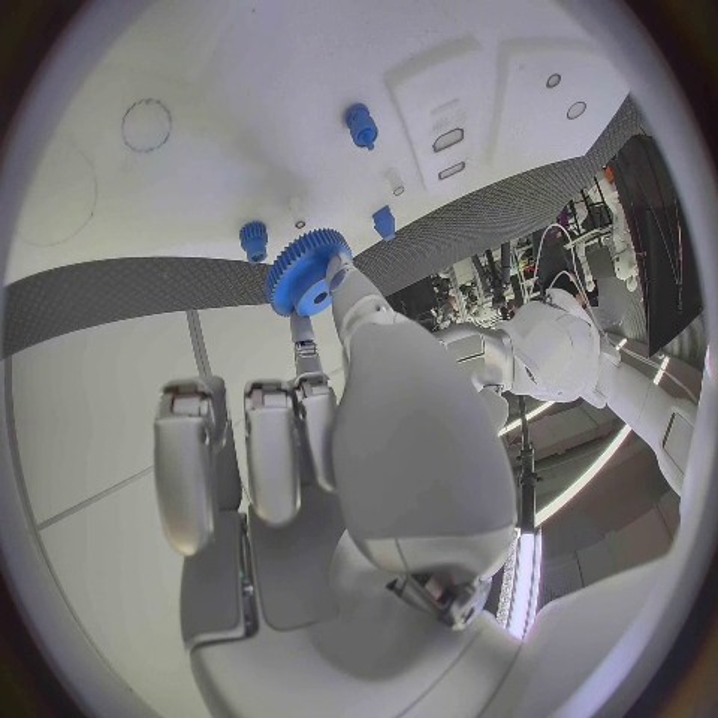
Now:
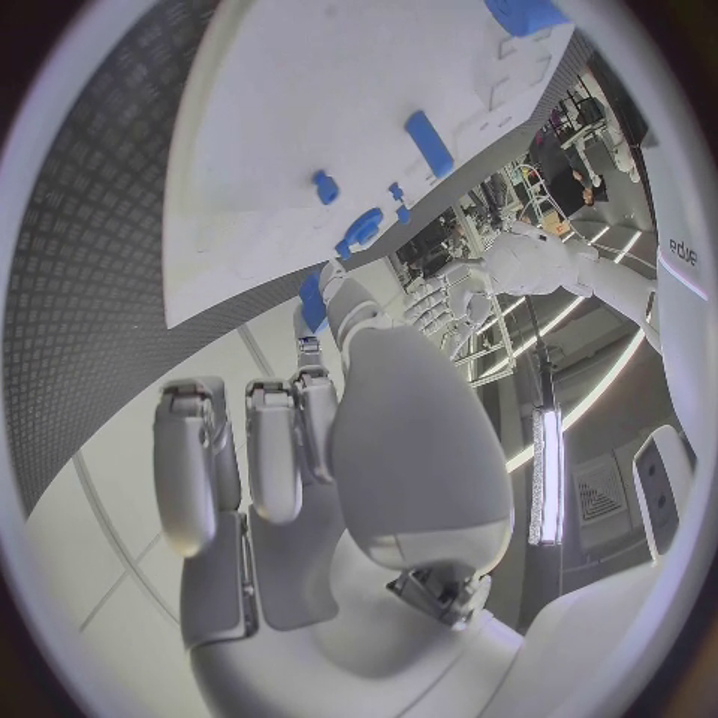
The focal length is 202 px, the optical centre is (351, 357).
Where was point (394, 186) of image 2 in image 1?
[365, 113]
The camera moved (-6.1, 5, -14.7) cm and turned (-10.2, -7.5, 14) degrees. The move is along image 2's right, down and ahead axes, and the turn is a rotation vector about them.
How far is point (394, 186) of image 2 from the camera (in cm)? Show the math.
Same point in image 1: (365, 113)
Lens distortion: too large to triangulate
Depth by eye ≈ 20.3 cm
